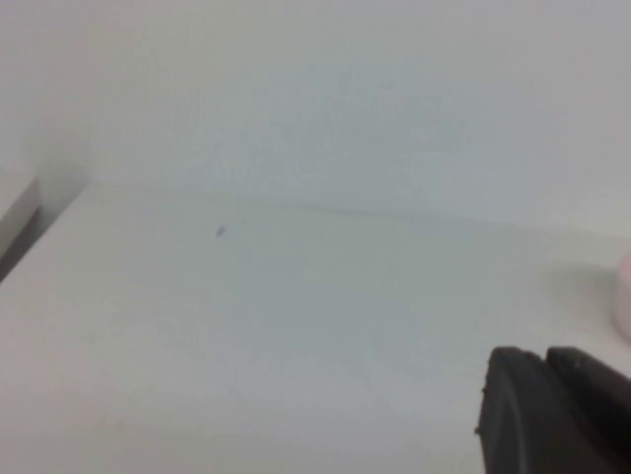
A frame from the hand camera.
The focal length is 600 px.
Please identify which of the surface at [239, 320] and the surface at [385, 220] is nearest the camera.
The nearer one is the surface at [239, 320].
What's the depth to the surface at [344, 223]?
I'd estimate 59.5 cm.
I'm trying to figure out if the surface at [194, 345] or the surface at [386, 208] is closer to the camera. Which?
the surface at [194, 345]
